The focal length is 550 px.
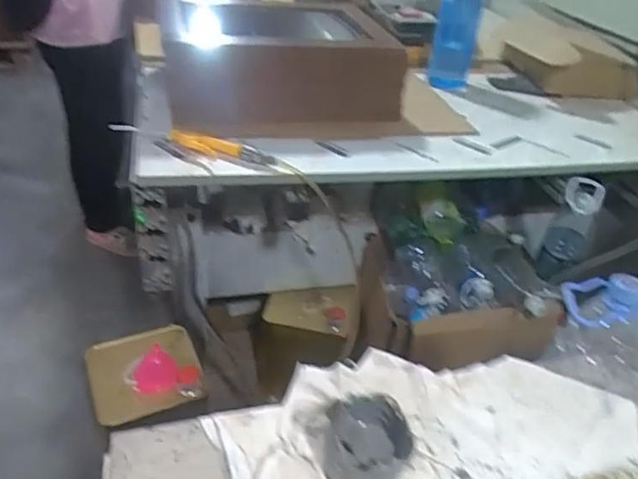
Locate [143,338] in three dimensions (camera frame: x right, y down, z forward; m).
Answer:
(-0.434, 0.245, 1.369)

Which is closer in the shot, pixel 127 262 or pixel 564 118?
pixel 564 118

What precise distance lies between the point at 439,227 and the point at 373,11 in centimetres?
69.6

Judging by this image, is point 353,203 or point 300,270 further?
point 300,270

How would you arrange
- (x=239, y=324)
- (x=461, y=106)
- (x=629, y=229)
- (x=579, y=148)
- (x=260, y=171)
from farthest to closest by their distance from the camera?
(x=239, y=324) → (x=629, y=229) → (x=461, y=106) → (x=579, y=148) → (x=260, y=171)

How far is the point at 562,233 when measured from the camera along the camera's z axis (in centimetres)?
128.1

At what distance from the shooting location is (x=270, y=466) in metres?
0.441

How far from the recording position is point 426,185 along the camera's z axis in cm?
125.9

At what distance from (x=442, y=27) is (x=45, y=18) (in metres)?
1.452

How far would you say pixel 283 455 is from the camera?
45.5 centimetres

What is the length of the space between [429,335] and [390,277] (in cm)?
23.6

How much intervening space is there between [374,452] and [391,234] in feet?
3.298

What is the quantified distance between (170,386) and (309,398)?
0.844 m

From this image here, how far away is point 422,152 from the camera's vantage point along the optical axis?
3.579 ft

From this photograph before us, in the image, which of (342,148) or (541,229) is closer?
(342,148)

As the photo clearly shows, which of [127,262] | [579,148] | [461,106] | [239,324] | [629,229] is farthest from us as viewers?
[127,262]

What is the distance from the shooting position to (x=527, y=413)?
528 millimetres

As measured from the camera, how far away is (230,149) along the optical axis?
1.007 m

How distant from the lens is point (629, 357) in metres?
0.536

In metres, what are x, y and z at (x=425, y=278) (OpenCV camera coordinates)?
(0.269, 0.097, 1.373)

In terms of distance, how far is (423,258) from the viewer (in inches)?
52.96

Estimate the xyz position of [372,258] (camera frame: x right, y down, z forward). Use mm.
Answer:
(150, 53, 1515)

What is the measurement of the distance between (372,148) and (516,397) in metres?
0.640
